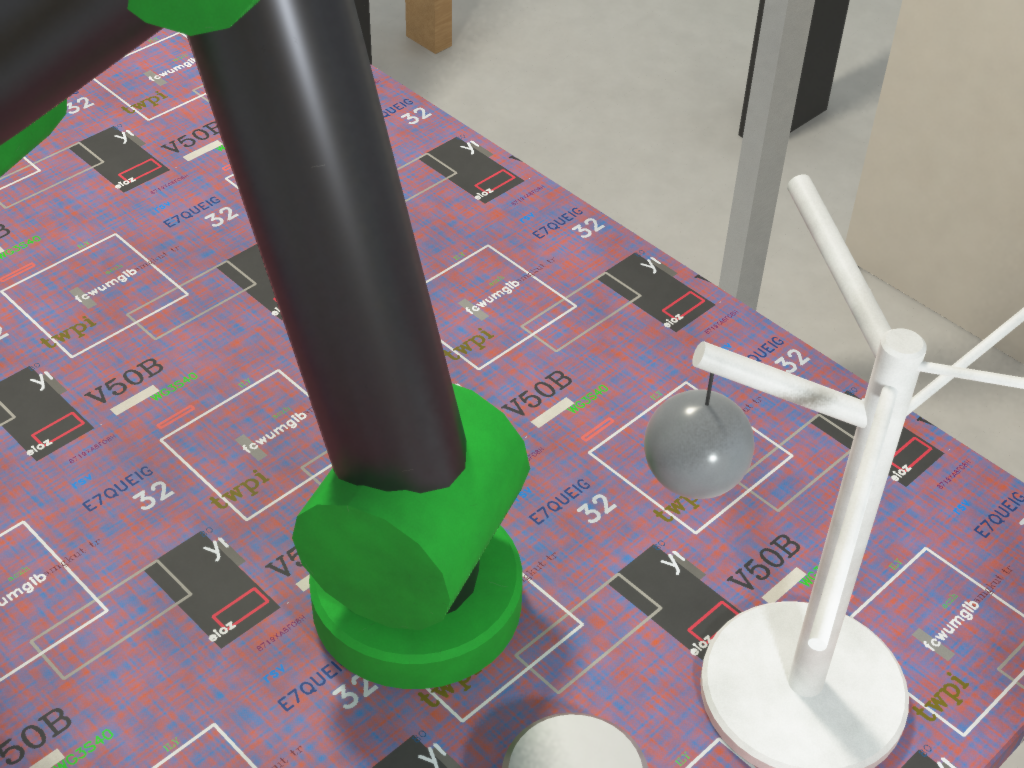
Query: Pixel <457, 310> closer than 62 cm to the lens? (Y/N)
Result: N
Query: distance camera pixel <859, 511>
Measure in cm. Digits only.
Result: 66.7
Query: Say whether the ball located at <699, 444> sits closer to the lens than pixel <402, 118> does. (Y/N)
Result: Y
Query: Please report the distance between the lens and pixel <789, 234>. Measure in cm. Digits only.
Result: 269.4
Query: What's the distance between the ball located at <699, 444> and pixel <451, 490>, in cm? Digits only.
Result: 17.1
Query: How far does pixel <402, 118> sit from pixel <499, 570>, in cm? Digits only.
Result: 54.8
